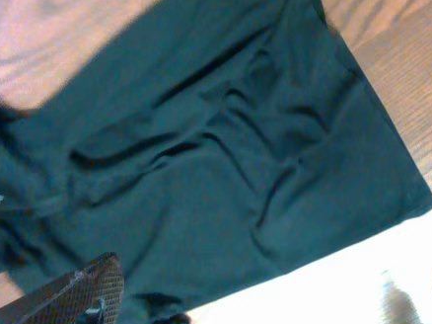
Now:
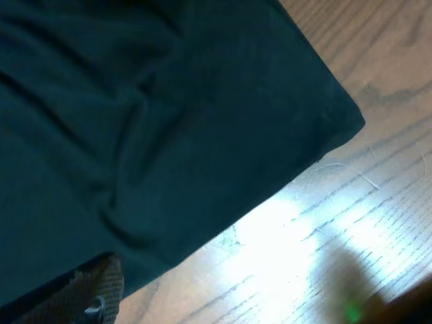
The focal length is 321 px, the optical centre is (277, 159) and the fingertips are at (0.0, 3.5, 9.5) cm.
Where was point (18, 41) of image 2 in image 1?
[232, 122]
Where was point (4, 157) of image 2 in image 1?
[202, 184]
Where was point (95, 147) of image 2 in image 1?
[257, 188]
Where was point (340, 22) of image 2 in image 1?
[429, 137]
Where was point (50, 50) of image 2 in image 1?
[248, 129]
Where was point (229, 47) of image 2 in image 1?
[354, 142]
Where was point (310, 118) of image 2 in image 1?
[397, 194]
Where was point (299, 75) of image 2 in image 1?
[395, 166]
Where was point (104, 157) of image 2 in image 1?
[261, 195]
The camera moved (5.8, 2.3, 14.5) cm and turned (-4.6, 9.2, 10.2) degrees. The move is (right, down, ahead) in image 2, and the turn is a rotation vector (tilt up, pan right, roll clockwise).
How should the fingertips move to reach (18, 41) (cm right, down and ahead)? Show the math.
In image 1: (232, 122)
Lens distortion: small
Without the rotation = (232, 122) rotated by (4.6, -9.2, -10.2) degrees = (169, 108)
Shift in x = 169 - 18 = 151 px
Pixels from centre = 169 - 277 = -108 px
Depth = (focal length * move right - pixels from centre * move ahead) / shift = (321 * 5.8 - (-108) * 14.5) / 151 = (1861.8 - (-1566)) / 151 = 3427.8 / 151 = 22.7 cm
Right of the camera: about -18.6 cm
Down from the camera: about -8.4 cm
From the fingertips = (right, down, depth) - fingertips = (-18.6, -8.4, 22.7) - (0.0, 3.5, 9.5) = (-18.6, -11.9, 13.2) cm
Would the fingertips close on that exact spot? no
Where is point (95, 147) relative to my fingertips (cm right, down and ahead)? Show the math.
In image 1: (257, 188)
Lens distortion: small
Without the rotation = (257, 188) rotated by (4.6, -9.2, -10.2) degrees = (208, 170)
Shift in x = 208 - 95 = 113 px
Pixels from centre = 208 - 277 = -69 px
Depth = (focal length * move right - pixels from centre * move ahead) / shift = (321 * 5.8 - (-69) * 14.5) / 113 = (1861.8 - (-1000.5)) / 113 = 2862.3 / 113 = 25.3 cm
Right of the camera: about -14.5 cm
Down from the camera: about -0.9 cm
From the fingertips = (right, down, depth) - fingertips = (-14.5, -0.9, 25.3) - (0.0, 3.5, 9.5) = (-14.5, -4.4, 15.8) cm
Would the fingertips close on that exact spot? no
